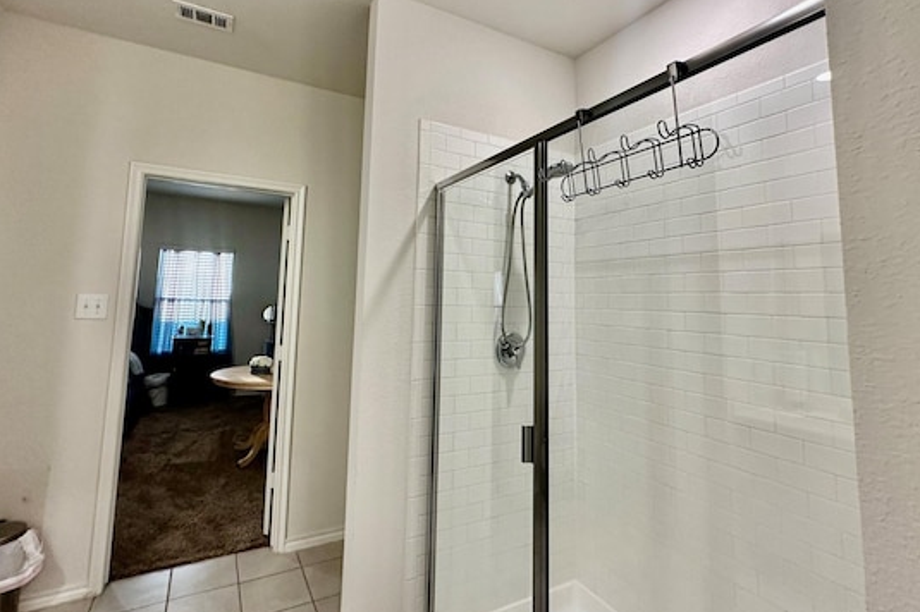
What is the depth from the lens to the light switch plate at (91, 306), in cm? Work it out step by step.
Opposite edges: (75, 306), (107, 306)
True span across the line of sight ≈ 14.8 cm
Span in the image = 107 − 75 = 32 px
Focal length ≈ 460 px
Depth = focal length × true span ÷ span in the image = 460 × 14.8 ÷ 32 = 212.8 cm
